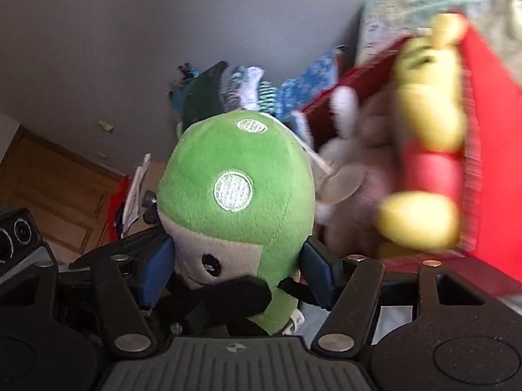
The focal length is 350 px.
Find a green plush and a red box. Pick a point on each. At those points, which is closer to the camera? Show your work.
Green plush: pixel (236, 192), depth ≈ 12.7 cm
Red box: pixel (494, 254), depth ≈ 14.9 cm
Depths: 12.7 < 14.9
Closer: green plush
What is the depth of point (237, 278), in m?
0.13
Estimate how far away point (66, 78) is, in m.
1.73
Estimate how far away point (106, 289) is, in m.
0.07
